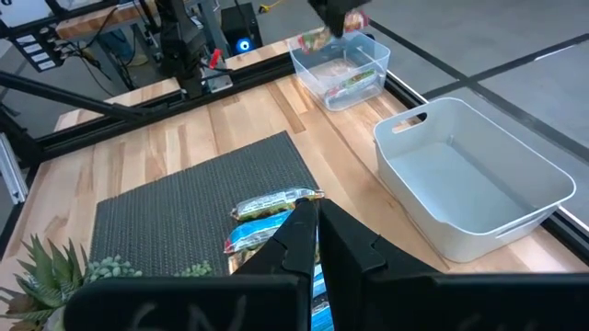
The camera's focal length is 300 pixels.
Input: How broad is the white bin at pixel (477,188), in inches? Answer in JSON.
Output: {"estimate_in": 8.0}
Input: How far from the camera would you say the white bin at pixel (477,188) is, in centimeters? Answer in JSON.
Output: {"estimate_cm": 40.5}
